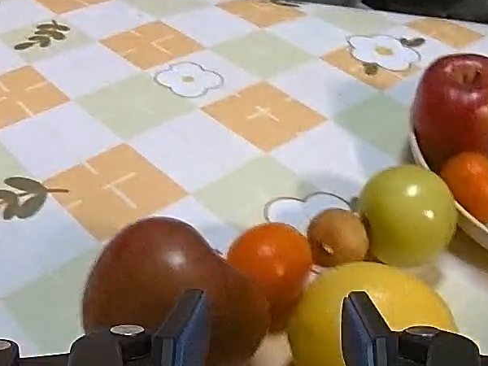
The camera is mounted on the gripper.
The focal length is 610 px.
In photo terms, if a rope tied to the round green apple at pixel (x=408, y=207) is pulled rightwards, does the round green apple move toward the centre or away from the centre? away from the centre
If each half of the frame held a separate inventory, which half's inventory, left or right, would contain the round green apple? right
